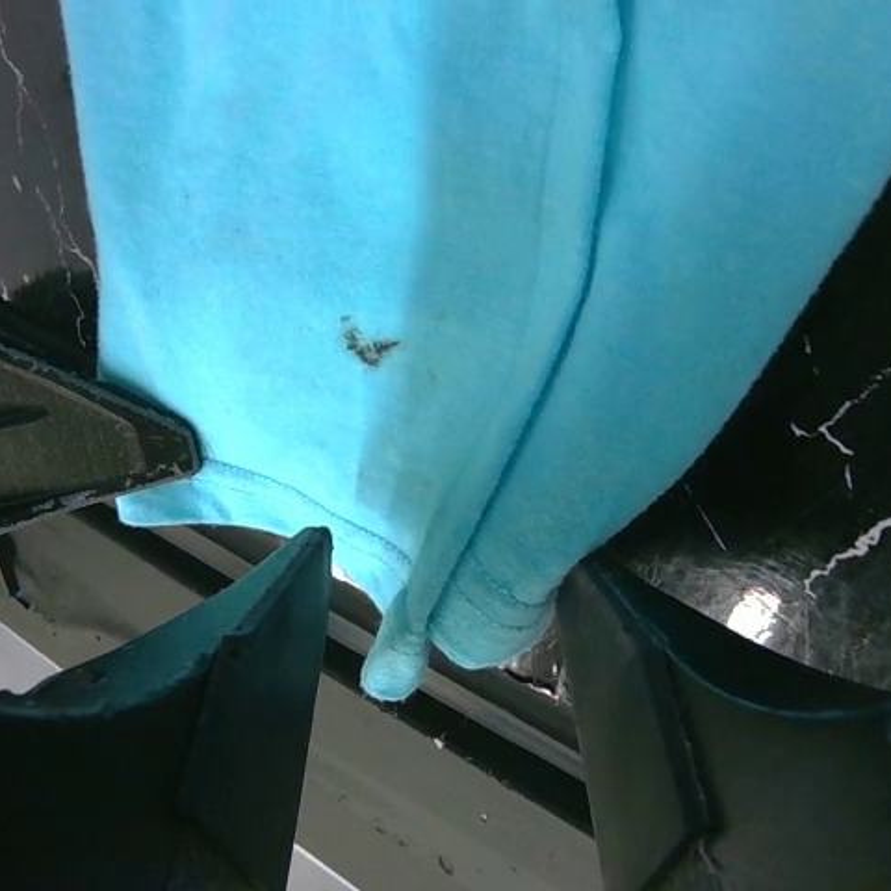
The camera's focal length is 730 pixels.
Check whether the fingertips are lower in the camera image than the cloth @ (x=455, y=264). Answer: yes
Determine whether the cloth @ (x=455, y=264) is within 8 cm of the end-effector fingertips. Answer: yes
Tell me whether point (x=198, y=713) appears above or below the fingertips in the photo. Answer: below
